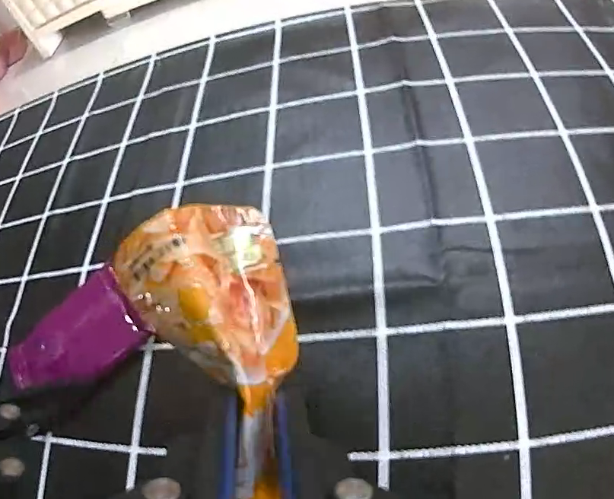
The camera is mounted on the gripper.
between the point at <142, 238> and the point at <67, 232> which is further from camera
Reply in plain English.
It's the point at <67, 232>.

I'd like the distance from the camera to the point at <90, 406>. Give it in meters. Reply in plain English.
Depth: 0.190 metres.

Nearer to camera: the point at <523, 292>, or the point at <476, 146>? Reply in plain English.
The closer one is the point at <523, 292>.

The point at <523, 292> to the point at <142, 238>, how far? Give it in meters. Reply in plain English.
It's about 0.142 metres.

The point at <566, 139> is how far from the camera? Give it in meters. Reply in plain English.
Looks like 0.205 metres.

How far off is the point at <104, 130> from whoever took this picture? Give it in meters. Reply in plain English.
0.300 metres.

